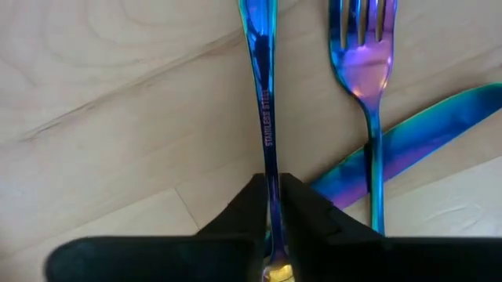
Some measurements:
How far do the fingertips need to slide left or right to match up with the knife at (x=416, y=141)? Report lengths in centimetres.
6.0 cm right.
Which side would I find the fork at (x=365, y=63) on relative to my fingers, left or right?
Right.
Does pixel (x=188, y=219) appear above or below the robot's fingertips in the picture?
Pixel (x=188, y=219) appears below the robot's fingertips in the picture.
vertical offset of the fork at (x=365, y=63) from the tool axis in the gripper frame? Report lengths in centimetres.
It's 5.1 cm up.
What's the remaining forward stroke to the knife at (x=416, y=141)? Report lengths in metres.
About 0.006 m along the axis.
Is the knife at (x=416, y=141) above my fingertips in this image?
Yes.
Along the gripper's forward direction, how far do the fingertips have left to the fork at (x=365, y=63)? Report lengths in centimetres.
0.8 cm along the approach axis.
